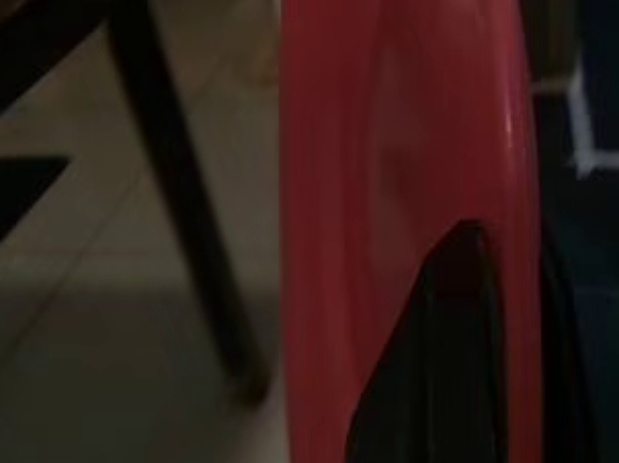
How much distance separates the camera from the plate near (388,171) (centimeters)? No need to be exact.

~17 cm

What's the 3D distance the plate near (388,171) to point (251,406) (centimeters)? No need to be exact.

~101 cm

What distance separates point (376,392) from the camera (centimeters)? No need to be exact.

~8 cm

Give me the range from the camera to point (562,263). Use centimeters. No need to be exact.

~8 cm

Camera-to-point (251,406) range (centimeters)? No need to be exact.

~115 cm

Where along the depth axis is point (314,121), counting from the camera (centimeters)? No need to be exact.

~20 cm

